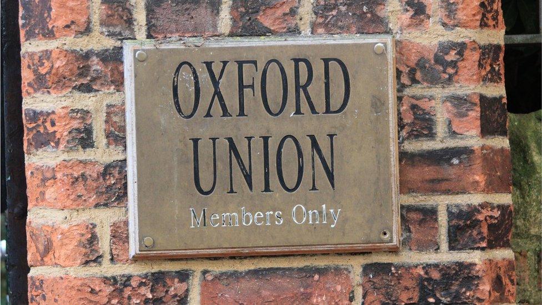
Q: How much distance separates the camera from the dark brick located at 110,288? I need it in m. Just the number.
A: 1.33
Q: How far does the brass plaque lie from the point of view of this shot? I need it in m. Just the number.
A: 1.33
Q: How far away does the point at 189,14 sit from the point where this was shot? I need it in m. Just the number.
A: 1.34
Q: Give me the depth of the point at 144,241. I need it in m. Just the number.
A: 1.33
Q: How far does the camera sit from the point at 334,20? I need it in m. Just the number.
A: 1.35
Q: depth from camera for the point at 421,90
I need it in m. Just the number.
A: 1.35
